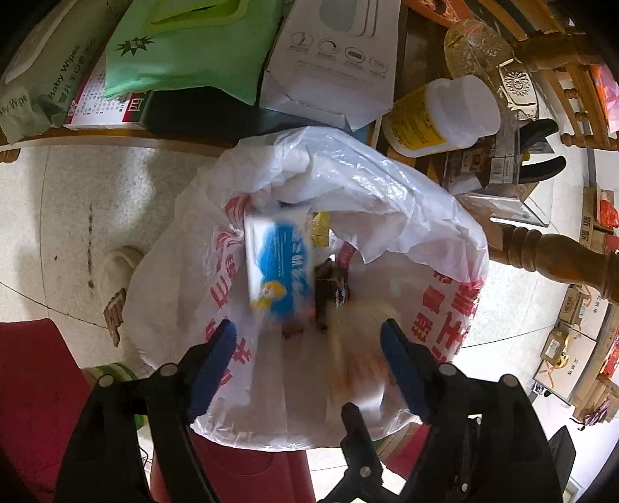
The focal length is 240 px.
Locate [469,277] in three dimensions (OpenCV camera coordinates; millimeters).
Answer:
(133, 14, 162)

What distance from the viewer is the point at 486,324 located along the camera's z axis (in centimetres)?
53.4

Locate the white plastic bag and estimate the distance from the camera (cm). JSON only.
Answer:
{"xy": [387, 201], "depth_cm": 12.5}

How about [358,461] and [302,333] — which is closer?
[358,461]

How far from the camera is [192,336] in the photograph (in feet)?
0.42

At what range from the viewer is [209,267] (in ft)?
0.46

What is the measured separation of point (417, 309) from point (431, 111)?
0.19 meters

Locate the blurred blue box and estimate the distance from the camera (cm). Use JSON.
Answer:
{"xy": [279, 267], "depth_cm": 20.9}

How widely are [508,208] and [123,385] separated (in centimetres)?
28.8

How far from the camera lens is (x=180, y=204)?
10.4 centimetres

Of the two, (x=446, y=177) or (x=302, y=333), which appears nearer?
(x=446, y=177)

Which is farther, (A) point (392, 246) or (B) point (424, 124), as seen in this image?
(A) point (392, 246)

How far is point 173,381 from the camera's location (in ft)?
0.22

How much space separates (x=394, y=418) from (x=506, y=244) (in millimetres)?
246

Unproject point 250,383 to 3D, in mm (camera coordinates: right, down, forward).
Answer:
(-55, 119, 203)

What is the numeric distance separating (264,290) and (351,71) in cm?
18.2

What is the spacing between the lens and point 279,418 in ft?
0.58

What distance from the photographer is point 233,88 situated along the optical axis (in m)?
0.10

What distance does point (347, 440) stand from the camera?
0.374ft
